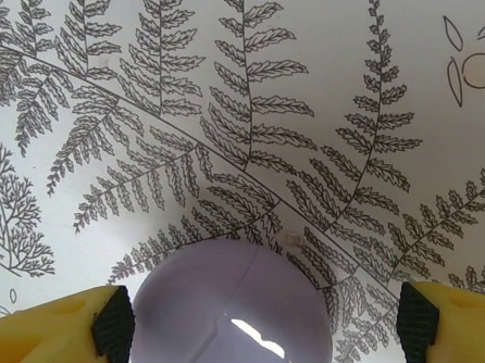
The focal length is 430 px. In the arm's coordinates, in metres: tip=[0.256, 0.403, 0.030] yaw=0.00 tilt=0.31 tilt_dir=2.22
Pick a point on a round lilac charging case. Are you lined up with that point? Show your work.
Round lilac charging case: pixel (232, 329)
Spot straight below the gripper: (266, 303)
Offset right in the image ≈ -0.006 m
Offset up in the image ≈ -0.004 m
Image right, in the arm's axes = (cos(yaw), sin(yaw)) = (cos(0.00), sin(0.00)) = (1.000, 0.000)
Image up, in the arm's axes = (-sin(yaw), cos(yaw)) = (0.000, 1.000)
Move = offset right × image right + offset up × image up = -0.006 × (1.000, 0.000) + (-0.004) × (0.000, 1.000) = (-0.006, -0.004) m
New position = tip + move = (0.256, 0.403) + (-0.006, -0.004) = (0.250, 0.399) m
Length of the move = √((-0.006)² + (-0.004)²) = 0.007 m
Lined up (within 0.02 m)? 0.007 < 0.02, so yes
